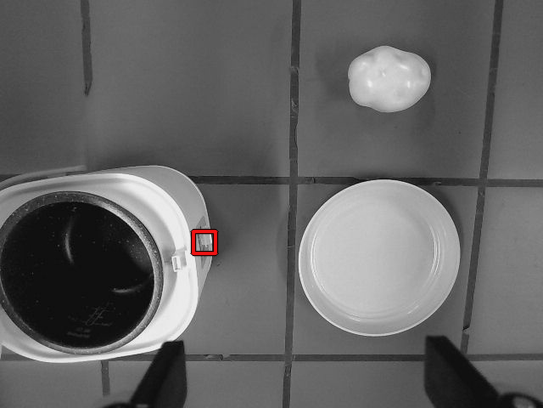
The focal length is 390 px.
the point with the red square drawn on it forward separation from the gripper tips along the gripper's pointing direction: 9.2 inches.
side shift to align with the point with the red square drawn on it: 3.2 inches left.
